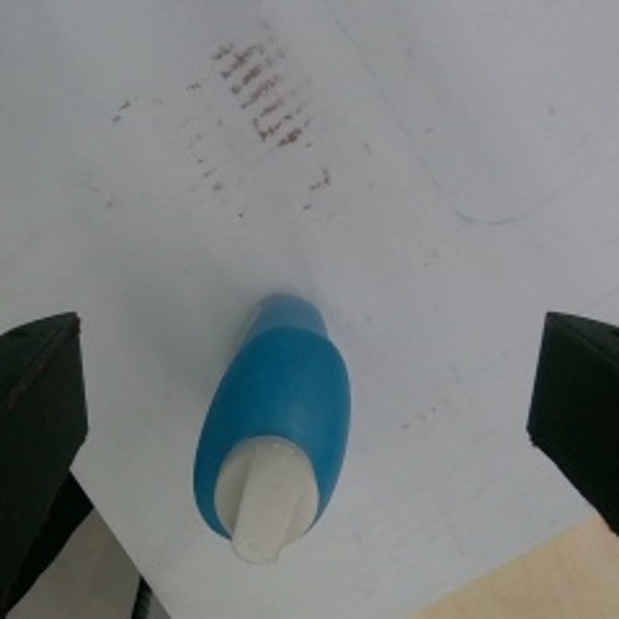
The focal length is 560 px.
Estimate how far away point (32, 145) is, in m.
0.356
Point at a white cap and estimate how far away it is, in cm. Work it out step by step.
Pixel: (264, 493)
Edges: (242, 445), (290, 540)
Apparent size = √((290 − 242)² + (540 − 445)²) = 106 px
Actual size ≈ 3.2 cm
Distance from the camera = focal length × actual size / apparent size = 560 × 3.2 / 106 = 16.9 cm
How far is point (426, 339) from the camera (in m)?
0.361
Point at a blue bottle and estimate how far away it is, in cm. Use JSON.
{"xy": [272, 444], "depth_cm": 17.8}
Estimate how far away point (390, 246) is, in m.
0.355
